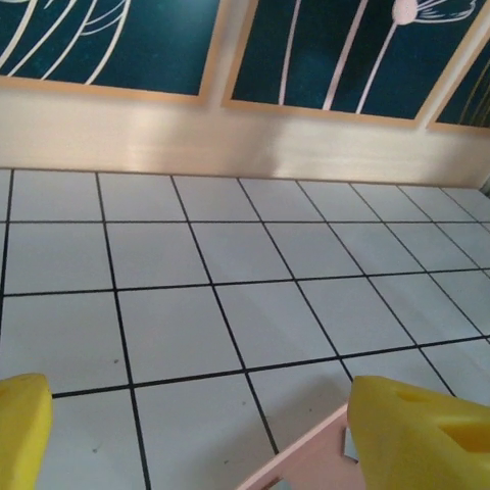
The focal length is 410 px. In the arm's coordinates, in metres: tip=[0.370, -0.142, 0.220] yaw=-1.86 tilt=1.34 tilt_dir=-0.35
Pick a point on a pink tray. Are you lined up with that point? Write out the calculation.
Pink tray: pixel (312, 463)
Spot straight below the gripper: below the picture
Gap right in the picture: about 0.138 m
Gap up in the picture: about 0.077 m
Picture right, in the arm's axes = (cos(yaw), sin(yaw)) = (cos(-1.86), sin(-1.86)) = (-0.285, -0.958)
Picture up, in the arm's axes = (-sin(yaw), cos(yaw)) = (0.958, -0.285)
Move = gap right * picture right + gap up * picture up = 0.138 * (-0.285, -0.958) + 0.077 * (0.958, -0.285) = (0.034, -0.154) m
New position = tip + move = (0.370, -0.142) + (0.034, -0.154) = (0.404, -0.296) m
Length of the move = sqrt(0.034^2 + (-0.154)^2) = 0.158 m
Lined up (within 0.02 m)? 0.158 >= 0.02, so no
